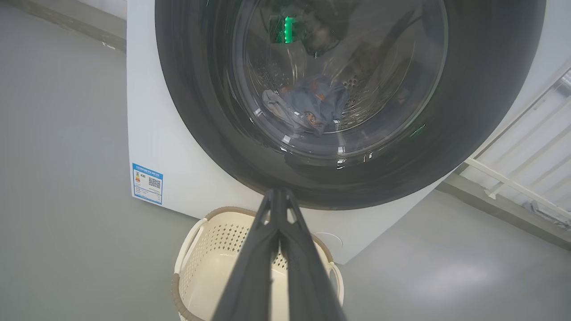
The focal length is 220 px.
Guess how far the shut door located at (192, 89) is from the lens. (in inches)
~12.5 inches
quick q: pixel (45, 141) farther from cam than pixel (287, 104)? Yes or no?
yes
Of pixel (199, 40) and pixel (262, 104), which sits deeper in the scene?
pixel (262, 104)
In three-dimensional space, how far apart are pixel (146, 158) and the shut door located at (192, 89)? (in inches)
~8.4 inches
Depth of pixel (448, 234) from the viewer? (in inches)
~40.7 inches
Estimate the distance from the camera to pixel (409, 241). (in inches)
~34.3 inches
Tell me the distance between the camera and pixel (146, 158). (in inches)
~17.3 inches
